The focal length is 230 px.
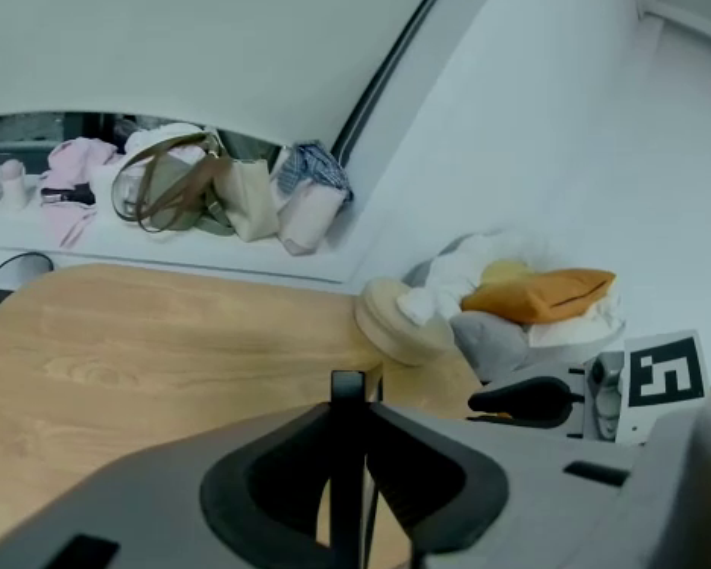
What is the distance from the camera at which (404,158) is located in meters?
0.622

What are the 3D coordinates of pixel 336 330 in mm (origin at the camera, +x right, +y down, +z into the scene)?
(-37, 91, 447)

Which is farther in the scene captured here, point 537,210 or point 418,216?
point 537,210

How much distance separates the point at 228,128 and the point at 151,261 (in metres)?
0.471

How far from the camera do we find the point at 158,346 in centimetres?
24.6

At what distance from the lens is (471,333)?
640mm

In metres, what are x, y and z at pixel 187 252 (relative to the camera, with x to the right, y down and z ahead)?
(-0.433, -0.087, 0.508)

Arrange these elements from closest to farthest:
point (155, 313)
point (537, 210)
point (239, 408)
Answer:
1. point (239, 408)
2. point (155, 313)
3. point (537, 210)

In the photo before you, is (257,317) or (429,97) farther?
(429,97)

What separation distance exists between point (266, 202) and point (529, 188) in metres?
1.197

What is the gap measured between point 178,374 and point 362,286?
0.766 meters

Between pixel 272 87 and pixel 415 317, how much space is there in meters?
0.772

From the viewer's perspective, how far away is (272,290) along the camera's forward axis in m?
0.439

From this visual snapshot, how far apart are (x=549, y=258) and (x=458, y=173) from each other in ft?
2.124

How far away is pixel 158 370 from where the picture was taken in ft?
0.738

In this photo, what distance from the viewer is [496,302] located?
0.665 meters

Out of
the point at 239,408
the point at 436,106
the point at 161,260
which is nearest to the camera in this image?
the point at 239,408

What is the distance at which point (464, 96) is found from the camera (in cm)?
53.6

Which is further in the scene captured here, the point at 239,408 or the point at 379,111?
the point at 379,111

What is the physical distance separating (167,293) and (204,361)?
0.141m

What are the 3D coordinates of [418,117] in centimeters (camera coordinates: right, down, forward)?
(17.5, -45.8, 54.4)

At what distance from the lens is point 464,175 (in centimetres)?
75.5

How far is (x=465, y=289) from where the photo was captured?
881 millimetres
